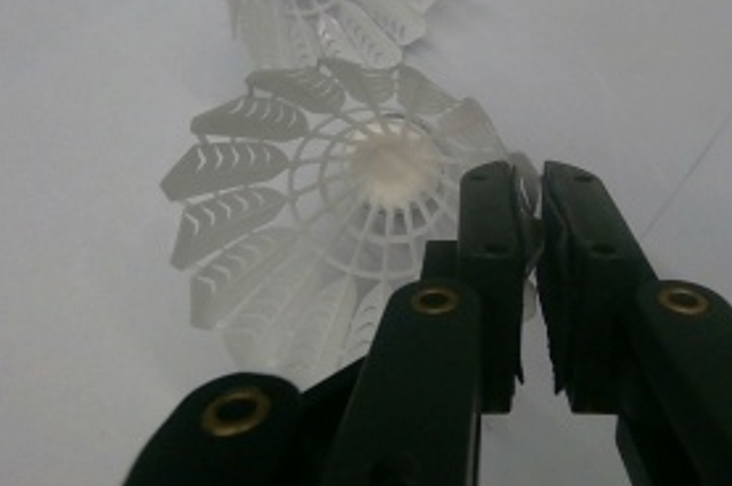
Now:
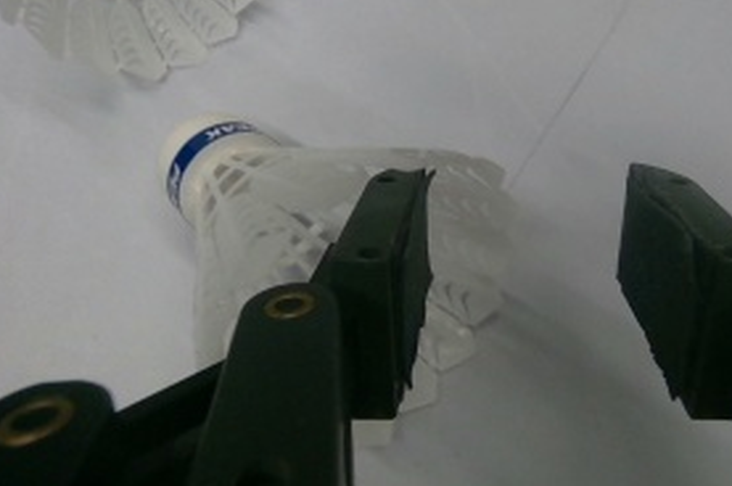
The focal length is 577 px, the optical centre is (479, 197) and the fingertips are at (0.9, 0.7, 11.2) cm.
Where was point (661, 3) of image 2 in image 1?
out of view
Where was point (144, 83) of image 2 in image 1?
[313, 98]
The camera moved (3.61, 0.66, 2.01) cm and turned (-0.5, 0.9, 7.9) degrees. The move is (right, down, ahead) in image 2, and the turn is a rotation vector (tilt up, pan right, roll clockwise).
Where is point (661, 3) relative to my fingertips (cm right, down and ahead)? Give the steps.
Same point in image 1: out of view, so can't triangulate
Depth by eye ≈ 16.1 cm
Right of the camera = (x - centre x) × depth / focal length = (661 - 479) × 16.1 / 577 = 5.1 cm
Down from the camera = (y - centre y) × depth / focal length = (3 - 197) × 16.1 / 577 = -5.4 cm
Offset = (right, down, depth) - fingertips = (5.1, -5.4, 16.1) - (0.9, 0.7, 11.2) = (4.2, -6.1, 4.9) cm
Is that point where the fingertips would close? no
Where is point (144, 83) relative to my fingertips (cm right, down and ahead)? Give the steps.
Same point in image 1: (313, 98)
Lens distortion: small
Corrected for the turn = (313, 98) rotated by (0.5, -0.9, -7.9) degrees = (290, 117)
Disparity in x = 290 - 144 = 146 px
Pixels from centre = 290 - 479 = -189 px
Depth = (focal length × move right - pixels from centre × move ahead) / disparity = (577 × 3.61 - (-189) × 2.01) / 146 = (2082.97 - (-379.89)) / 146 = 2462.86 / 146 = 16.9 cm
Right of the camera ≈ -10.0 cm
Down from the camera ≈ -3.4 cm
Offset = (right, down, depth) - fingertips = (-10.0, -3.4, 16.9) - (0.9, 0.7, 11.2) = (-10.9, -4.1, 5.7) cm
Is that point where the fingertips would close? no
